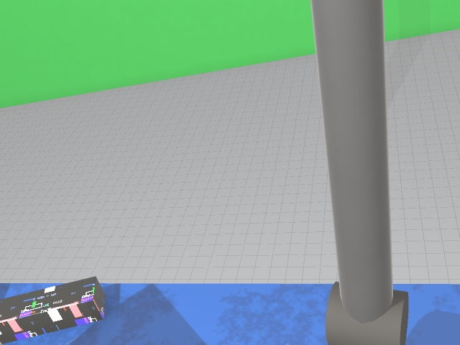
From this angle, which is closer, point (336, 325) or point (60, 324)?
point (336, 325)

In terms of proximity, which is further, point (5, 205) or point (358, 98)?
point (5, 205)

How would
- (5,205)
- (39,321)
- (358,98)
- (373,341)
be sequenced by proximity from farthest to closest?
(5,205) > (39,321) > (373,341) > (358,98)

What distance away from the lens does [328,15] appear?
1.102ft

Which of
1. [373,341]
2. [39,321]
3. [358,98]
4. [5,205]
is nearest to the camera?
[358,98]

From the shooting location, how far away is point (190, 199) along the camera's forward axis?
2234mm

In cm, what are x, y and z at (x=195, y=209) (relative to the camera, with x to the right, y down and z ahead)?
(-13.7, 14.8, 217.2)

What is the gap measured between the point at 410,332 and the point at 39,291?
479mm

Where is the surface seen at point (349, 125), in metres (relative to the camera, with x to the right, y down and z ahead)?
(0.082, -0.032, 0.371)

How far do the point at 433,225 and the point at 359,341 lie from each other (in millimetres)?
1474

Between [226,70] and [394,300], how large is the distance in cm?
279.0

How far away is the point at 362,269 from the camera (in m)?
0.437

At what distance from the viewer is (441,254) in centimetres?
172.2

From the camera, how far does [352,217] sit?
16.24 inches

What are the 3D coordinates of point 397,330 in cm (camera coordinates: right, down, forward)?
(14.2, 13.3, 45.8)

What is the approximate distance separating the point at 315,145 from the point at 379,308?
1.929 metres

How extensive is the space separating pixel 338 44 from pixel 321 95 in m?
0.045

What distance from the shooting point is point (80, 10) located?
3019 millimetres

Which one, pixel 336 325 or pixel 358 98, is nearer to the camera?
pixel 358 98

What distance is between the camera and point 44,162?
2743mm

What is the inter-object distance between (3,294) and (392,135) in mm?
1841

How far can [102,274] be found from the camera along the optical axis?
198.0cm

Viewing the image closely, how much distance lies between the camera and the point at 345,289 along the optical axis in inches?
18.22
